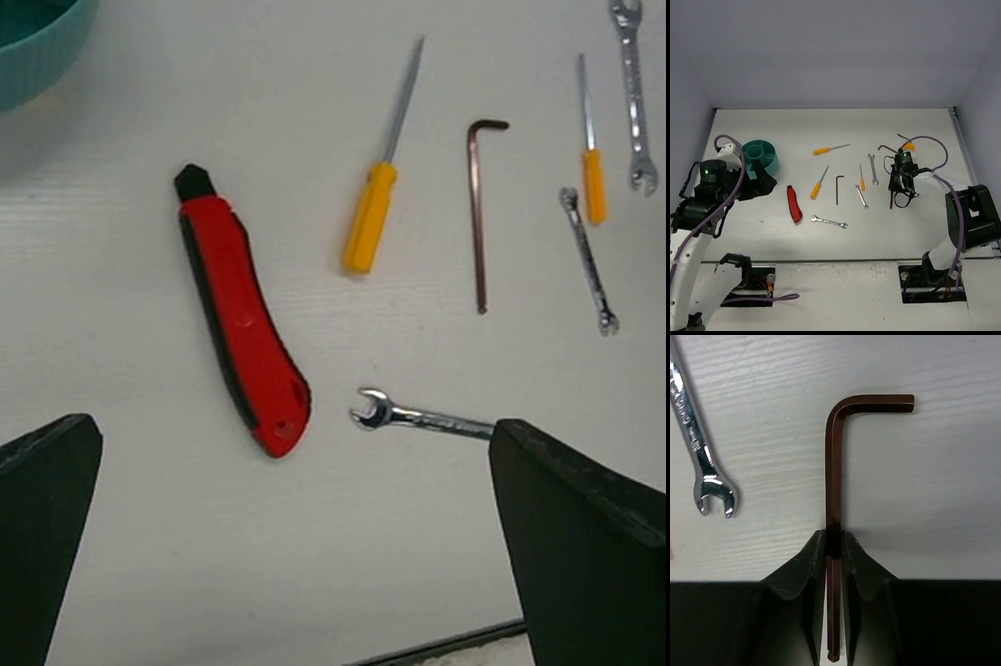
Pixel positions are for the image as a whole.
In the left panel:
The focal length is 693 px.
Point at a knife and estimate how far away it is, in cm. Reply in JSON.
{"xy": [243, 327], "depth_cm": 35.6}
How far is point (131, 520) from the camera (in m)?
0.352
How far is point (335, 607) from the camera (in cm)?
39.7
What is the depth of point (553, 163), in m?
0.469
